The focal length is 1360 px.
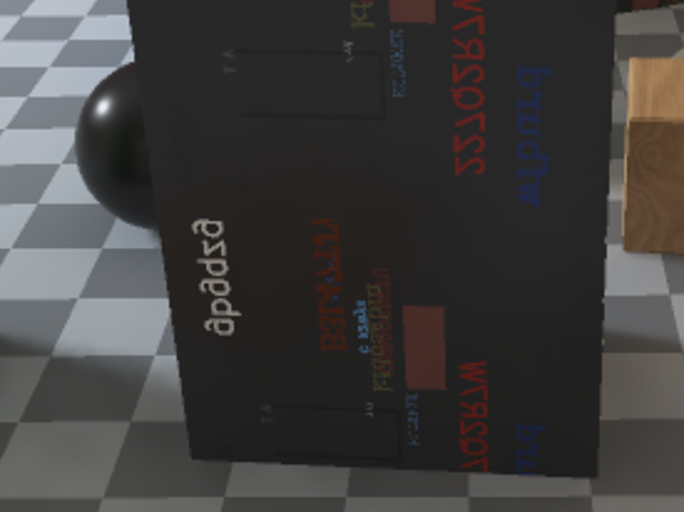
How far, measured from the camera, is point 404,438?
338 millimetres

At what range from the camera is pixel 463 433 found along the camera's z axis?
1.096 ft

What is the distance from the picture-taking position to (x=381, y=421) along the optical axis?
0.336 m

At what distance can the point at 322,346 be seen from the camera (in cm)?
32.7

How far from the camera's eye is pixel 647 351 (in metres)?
0.380

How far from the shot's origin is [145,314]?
41.3 centimetres

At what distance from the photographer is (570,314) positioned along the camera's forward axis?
1.020 feet

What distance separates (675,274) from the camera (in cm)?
41.3

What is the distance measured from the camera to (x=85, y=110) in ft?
1.422
